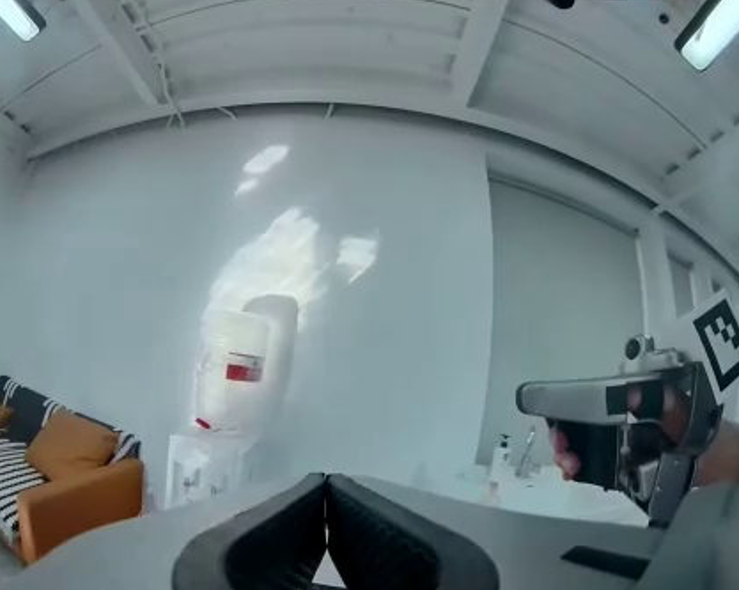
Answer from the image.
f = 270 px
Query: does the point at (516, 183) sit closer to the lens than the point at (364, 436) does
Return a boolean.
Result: False
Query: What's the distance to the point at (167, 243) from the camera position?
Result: 1.23 metres
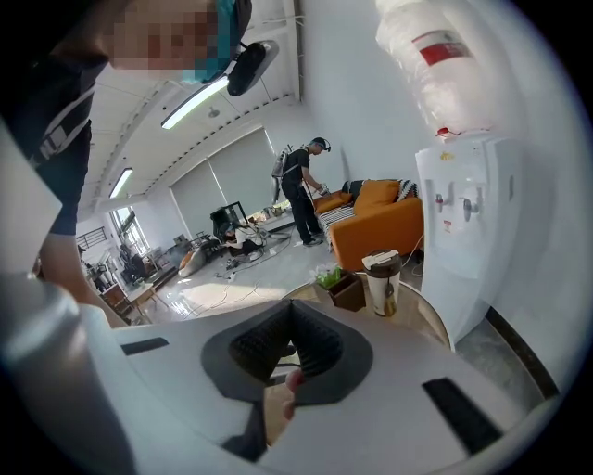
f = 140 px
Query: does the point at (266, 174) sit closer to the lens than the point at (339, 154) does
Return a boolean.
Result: False
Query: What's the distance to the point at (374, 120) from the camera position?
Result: 0.85 metres
